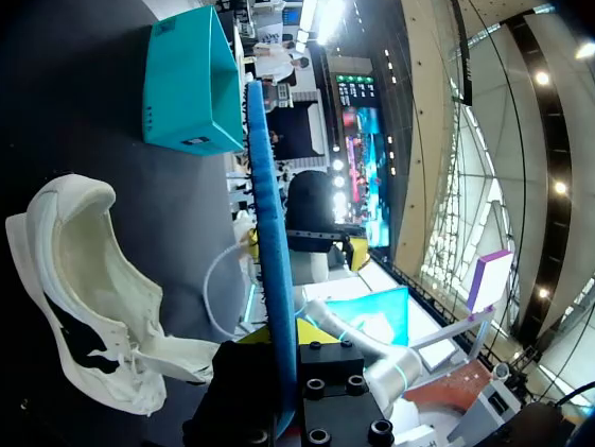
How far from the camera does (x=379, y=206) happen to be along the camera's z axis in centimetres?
660.5

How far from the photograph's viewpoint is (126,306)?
16.3 centimetres

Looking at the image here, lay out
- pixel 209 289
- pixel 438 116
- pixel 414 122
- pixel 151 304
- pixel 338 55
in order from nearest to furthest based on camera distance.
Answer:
pixel 151 304
pixel 209 289
pixel 438 116
pixel 414 122
pixel 338 55

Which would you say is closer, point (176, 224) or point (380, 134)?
point (176, 224)

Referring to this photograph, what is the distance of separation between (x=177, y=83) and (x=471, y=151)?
5.920 metres

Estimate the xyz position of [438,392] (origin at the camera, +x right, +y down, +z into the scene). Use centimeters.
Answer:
(171.6, 197.8, 169.8)

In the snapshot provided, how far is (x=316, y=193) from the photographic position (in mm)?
297

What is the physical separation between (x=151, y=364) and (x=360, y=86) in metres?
7.562

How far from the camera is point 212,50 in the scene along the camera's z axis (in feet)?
1.482

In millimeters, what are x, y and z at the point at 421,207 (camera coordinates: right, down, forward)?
(3381, -463, 5451)

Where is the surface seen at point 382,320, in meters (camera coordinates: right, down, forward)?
(0.616, 0.687, 1.427)

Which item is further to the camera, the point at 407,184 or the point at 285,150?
the point at 285,150

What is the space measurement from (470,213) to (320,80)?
5.559 meters

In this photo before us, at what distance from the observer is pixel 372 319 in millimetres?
1431

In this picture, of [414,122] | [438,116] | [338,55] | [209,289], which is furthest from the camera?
[338,55]

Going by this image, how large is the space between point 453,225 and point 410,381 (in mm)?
5652

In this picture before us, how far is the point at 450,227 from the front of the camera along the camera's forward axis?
4.781 meters

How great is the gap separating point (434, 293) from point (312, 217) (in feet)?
18.911

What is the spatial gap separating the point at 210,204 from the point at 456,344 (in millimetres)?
3514

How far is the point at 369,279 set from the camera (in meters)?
5.065

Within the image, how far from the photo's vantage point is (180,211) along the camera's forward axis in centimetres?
47.7

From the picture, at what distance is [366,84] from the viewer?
5872 mm

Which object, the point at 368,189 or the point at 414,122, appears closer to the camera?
the point at 414,122
